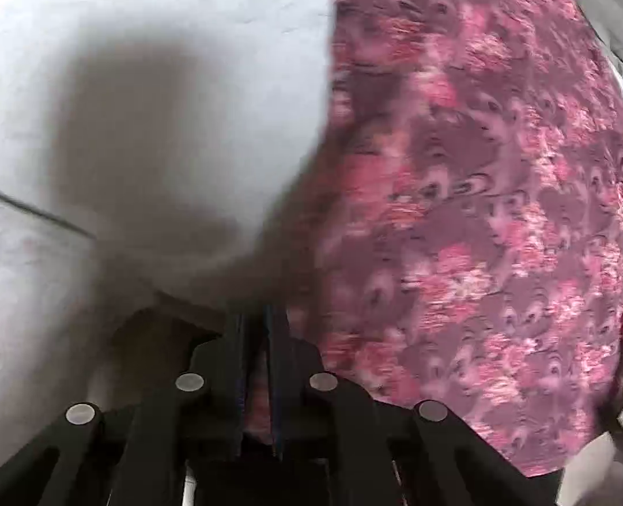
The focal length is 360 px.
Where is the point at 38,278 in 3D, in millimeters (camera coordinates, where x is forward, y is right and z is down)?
(147, -142, 17)

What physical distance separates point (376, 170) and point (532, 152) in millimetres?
129

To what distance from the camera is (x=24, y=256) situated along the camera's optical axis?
0.140 metres

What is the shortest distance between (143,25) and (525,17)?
295mm

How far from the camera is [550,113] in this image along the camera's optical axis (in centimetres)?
21.0

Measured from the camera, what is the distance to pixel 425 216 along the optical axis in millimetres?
172

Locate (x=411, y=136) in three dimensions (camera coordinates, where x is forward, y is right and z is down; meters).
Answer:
(0.164, 0.051, -0.056)

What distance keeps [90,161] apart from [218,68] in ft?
0.238

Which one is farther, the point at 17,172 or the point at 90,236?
the point at 90,236

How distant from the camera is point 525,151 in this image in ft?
0.644

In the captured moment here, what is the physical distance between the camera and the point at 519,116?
7.70 inches

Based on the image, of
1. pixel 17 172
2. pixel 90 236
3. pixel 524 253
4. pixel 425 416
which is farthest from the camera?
pixel 524 253

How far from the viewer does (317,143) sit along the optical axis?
0.157m

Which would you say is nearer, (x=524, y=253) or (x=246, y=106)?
(x=246, y=106)

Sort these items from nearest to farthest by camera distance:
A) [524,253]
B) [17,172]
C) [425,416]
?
1. [425,416]
2. [17,172]
3. [524,253]

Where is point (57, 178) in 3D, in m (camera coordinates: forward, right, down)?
(0.134, -0.120, -0.034)

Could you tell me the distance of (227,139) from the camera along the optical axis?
14.5 cm

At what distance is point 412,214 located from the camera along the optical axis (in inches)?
6.70

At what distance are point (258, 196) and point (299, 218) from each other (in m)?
0.023

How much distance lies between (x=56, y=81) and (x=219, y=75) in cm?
7.9

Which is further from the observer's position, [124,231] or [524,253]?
[524,253]

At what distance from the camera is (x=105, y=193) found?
145 mm

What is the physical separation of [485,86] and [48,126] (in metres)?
0.243
